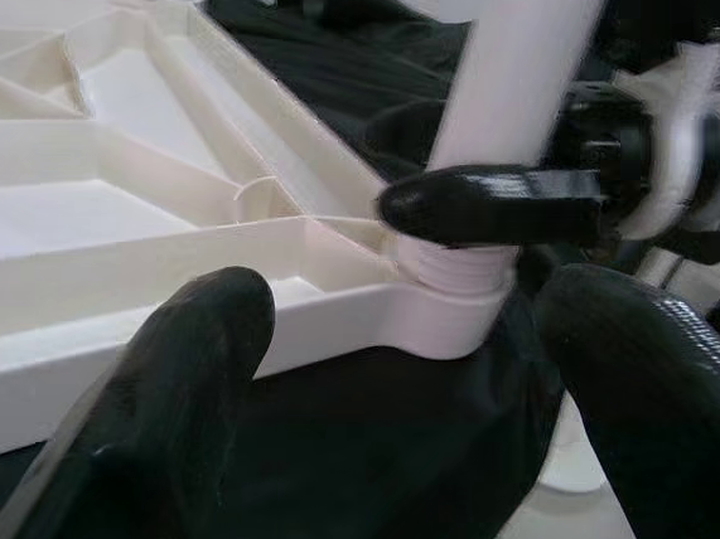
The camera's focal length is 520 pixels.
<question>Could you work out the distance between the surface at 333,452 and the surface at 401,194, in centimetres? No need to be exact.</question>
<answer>about 9 cm</answer>
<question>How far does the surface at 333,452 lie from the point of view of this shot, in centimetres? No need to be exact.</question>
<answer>about 18 cm</answer>
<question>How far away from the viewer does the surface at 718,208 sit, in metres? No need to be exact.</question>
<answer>about 0.18 m</answer>
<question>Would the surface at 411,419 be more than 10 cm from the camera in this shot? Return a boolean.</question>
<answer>true</answer>
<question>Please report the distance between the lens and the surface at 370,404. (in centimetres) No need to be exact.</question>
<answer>about 19 cm</answer>
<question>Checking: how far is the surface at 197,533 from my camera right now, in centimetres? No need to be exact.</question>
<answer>about 7 cm</answer>
